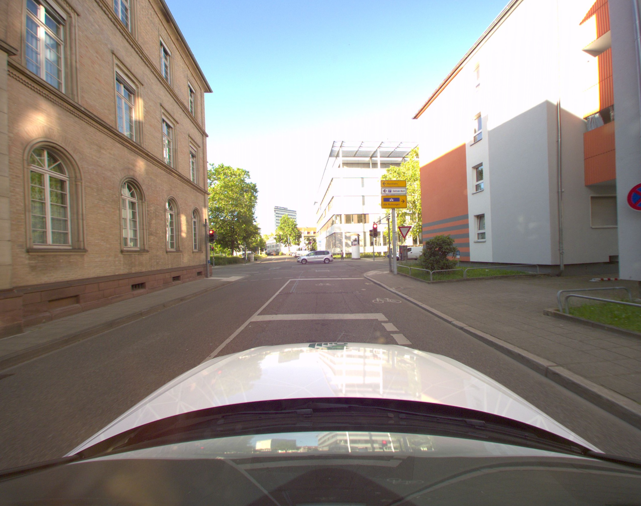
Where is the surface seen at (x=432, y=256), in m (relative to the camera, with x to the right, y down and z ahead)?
(5.11, 0.24, 11.38)

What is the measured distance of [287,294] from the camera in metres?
8.69

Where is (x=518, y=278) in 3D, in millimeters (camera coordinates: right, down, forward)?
(7761, 1080, 9637)

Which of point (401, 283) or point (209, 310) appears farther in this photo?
point (401, 283)

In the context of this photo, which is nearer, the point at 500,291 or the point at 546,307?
the point at 546,307

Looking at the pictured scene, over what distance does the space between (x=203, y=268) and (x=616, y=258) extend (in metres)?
18.3

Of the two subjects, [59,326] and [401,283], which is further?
[401,283]

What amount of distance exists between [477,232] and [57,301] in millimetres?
17762

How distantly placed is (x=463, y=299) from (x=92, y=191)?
38.3 feet

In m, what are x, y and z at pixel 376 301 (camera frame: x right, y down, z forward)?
(1.58, 1.52, 7.38)

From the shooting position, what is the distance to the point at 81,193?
710 cm

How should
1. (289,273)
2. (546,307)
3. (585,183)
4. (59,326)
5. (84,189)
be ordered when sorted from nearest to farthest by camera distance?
(546,307) → (59,326) → (84,189) → (585,183) → (289,273)

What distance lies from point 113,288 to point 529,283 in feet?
47.5

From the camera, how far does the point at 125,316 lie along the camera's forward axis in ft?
21.3

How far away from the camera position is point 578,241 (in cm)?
987

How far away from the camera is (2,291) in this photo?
15.9ft

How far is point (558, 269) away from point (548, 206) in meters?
2.63

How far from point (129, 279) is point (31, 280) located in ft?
10.8

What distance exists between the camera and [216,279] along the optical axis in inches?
615

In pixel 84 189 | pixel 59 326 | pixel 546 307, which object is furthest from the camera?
pixel 84 189

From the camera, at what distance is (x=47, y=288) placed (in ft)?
19.6

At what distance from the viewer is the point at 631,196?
5.11m

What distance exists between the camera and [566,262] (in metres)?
9.81
